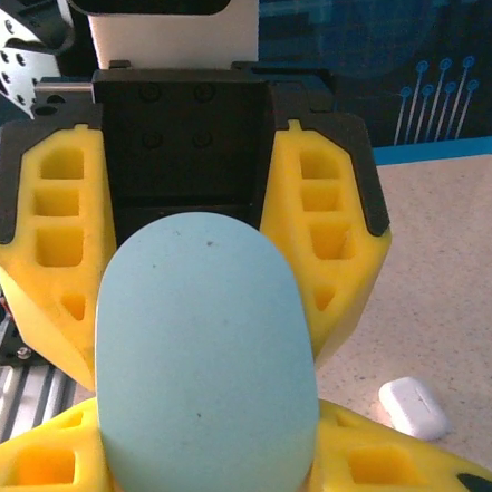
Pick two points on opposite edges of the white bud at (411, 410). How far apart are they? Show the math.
Real size ≈ 4.5 cm
Opposite edges: (392, 421), (435, 398)
Size in the image = √((435 − 392)² + (421 − 398)²) = 49 px
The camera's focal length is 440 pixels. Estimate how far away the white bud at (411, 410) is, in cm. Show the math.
Depth = focal length × real size / size in the image = 440 × 4.5 / 49 = 40.4 cm
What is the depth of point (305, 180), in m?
0.114
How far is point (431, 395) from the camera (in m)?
0.400
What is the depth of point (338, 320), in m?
0.096
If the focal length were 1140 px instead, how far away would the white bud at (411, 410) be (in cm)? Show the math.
Depth = focal length × real size / size in the image = 1140 × 4.5 / 49 = 104.7 cm
